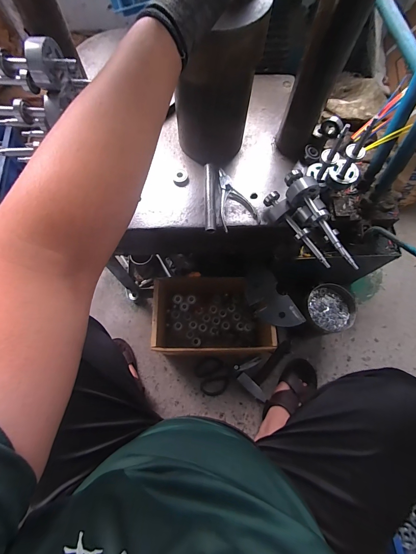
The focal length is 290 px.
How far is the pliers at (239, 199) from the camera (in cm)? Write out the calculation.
Edges: (219, 169), (259, 224)
Real span parallel to the image plane ≈ 12.9 cm
Span in pixels = √((259 − 219)² + (224 − 169)²) = 68 px
Depth = focal length × real span ÷ span in pixels = 290 × 12.9 ÷ 68 = 55.0 cm
